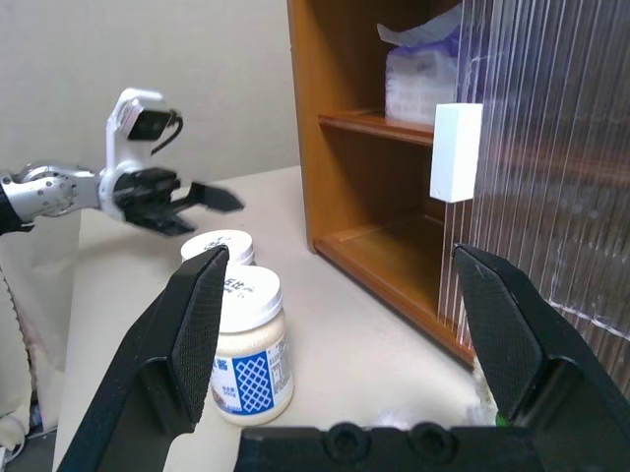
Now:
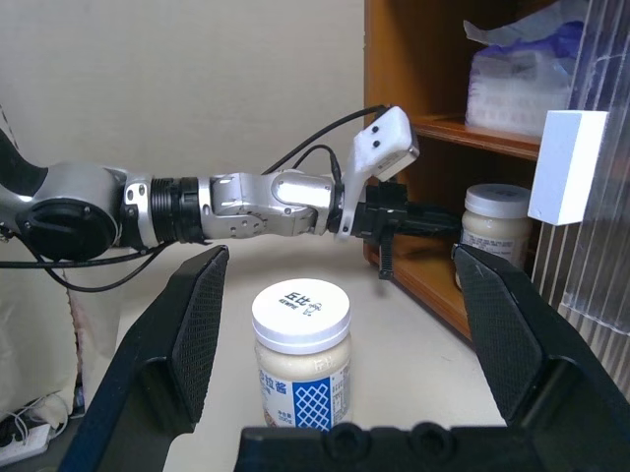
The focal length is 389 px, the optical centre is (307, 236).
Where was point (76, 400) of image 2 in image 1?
[32, 419]
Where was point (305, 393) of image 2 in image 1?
[245, 367]
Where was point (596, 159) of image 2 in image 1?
[478, 144]
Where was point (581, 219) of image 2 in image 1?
[472, 196]
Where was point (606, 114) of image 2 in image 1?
[482, 106]
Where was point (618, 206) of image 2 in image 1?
[497, 182]
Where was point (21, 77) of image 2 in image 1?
out of view
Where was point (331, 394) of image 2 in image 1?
[269, 366]
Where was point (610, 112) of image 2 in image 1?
[484, 104]
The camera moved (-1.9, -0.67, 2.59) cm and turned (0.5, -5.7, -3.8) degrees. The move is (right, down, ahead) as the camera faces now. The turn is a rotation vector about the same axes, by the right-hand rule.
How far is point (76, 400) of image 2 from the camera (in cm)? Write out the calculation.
In image 1: (32, 419)
Lens distortion: small
Without the rotation = (32, 419) rotated by (-0.5, 5.7, 3.8) degrees = (75, 395)
Parallax in y = 395 - 400 = -5 px, too small to triangulate
Depth by eye: about 117.5 cm
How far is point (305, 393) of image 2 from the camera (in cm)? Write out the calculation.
In image 1: (245, 367)
Lens distortion: small
Without the rotation = (245, 367) rotated by (-0.5, 5.7, 3.8) degrees = (275, 366)
Parallax in x = 275 - 305 = -30 px
Pixels from centre = 275 - 307 = -32 px
Depth = (focal length * move right - pixels from centre * move ahead) / parallax = (389 * (-1.9) - (-32) * 2.59) / (-30) = (-739.1 - (-82.88)) / (-30) = -656.22 / (-30) = 21.9 cm
